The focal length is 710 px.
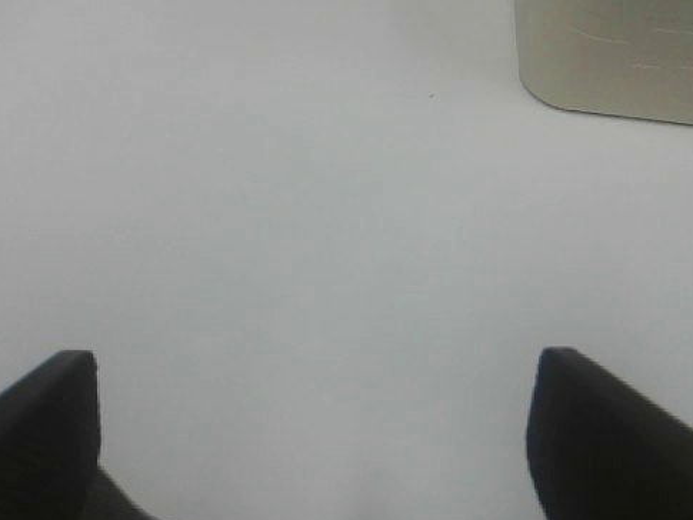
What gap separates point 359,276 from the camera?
0.363 metres

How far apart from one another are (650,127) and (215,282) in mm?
262

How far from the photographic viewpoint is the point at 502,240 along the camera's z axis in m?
0.376

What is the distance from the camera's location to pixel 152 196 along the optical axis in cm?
38.2

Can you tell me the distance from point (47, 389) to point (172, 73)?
1.169 ft

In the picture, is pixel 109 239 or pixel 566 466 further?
pixel 109 239

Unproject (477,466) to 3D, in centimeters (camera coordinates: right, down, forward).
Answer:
(5.7, 8.9, 32.2)

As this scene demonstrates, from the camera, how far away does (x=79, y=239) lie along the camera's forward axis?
368 millimetres

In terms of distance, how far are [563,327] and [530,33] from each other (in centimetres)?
16.2

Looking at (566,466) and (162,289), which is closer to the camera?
(566,466)

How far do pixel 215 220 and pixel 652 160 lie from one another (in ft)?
0.802

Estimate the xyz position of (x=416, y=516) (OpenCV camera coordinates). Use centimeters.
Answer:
(2.9, 10.7, 31.1)

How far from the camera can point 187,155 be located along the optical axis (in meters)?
0.395

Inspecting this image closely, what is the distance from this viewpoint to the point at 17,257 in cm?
36.1

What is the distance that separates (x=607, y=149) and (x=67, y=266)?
30.1cm

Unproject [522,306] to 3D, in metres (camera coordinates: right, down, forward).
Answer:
(0.086, 0.022, 0.359)

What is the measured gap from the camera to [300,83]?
0.424m

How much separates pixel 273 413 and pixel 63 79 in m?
0.243

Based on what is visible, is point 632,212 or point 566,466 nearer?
point 566,466

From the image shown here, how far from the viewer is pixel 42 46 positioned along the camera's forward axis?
433 mm

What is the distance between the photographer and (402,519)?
0.310 m
